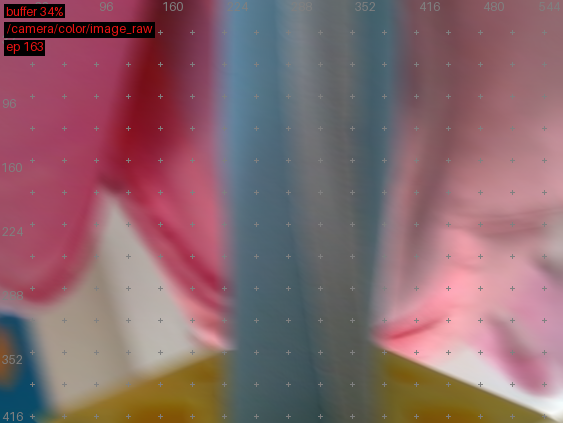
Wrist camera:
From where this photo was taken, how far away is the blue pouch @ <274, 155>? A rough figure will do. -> ~6 centimetres.
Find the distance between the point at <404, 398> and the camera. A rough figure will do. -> ~7 centimetres.
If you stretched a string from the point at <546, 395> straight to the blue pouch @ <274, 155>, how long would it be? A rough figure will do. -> ~24 centimetres.
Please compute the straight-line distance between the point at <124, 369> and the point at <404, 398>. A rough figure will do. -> ~84 centimetres.
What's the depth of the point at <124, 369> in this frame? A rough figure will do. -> ~82 centimetres.
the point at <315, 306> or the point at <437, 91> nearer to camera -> The point at <315, 306>.
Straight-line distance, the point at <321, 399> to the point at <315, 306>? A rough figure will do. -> ~1 centimetre.
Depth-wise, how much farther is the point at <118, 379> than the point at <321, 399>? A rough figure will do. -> ~75 centimetres.
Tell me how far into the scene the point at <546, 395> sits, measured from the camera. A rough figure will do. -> ~24 centimetres.
